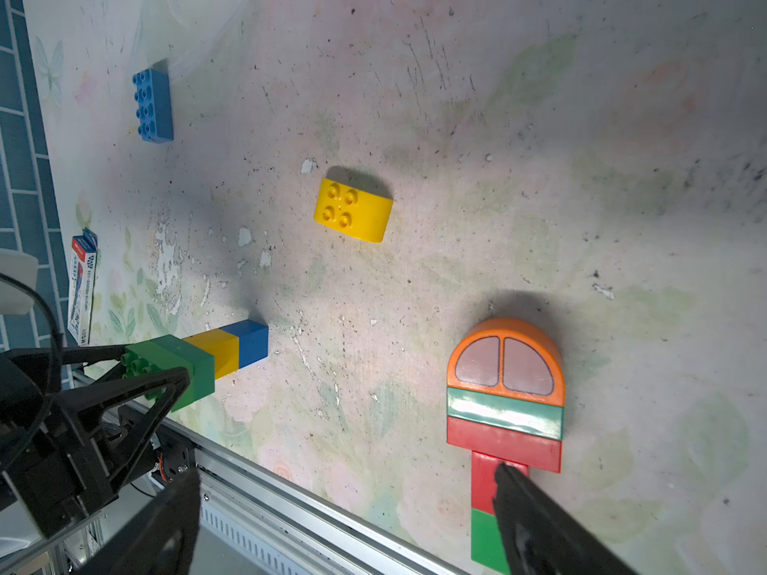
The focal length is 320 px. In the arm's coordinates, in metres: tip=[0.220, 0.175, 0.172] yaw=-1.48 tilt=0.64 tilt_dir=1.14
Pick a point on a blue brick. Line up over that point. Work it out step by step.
Blue brick: pixel (251, 341)
Where the gripper would land: (453, 356)
Error right in the picture ≈ -0.190 m
Error up in the picture ≈ -0.025 m, ignoring height (the point only appears above the landing spot because of the viewpoint)
Picture right, in the arm's axes = (cos(yaw), sin(yaw)) = (cos(-1.48), sin(-1.48)) = (0.091, -0.996)
Picture up, in the arm's axes = (-sin(yaw), cos(yaw)) = (0.996, 0.091)
Move = error right × picture right + error up × picture up = -0.190 × (0.091, -0.996) + (-0.025) × (0.996, 0.091) = (-0.042, 0.187) m
Target = tip + move = (0.220, 0.175) + (-0.042, 0.187) = (0.178, 0.362) m
Length of the move = √((-0.042)² + 0.187²) = 0.192 m
Already lined up (within 0.02 m)? 0.192 ≥ 0.02, so no
